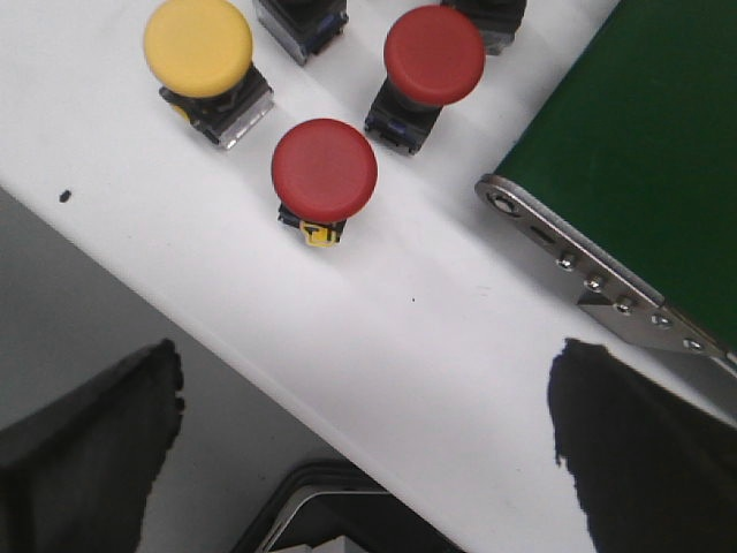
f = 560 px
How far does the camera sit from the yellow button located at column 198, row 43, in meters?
0.200 m.

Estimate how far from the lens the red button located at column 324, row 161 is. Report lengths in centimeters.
20.3 cm.

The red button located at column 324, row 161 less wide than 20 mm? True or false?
False.

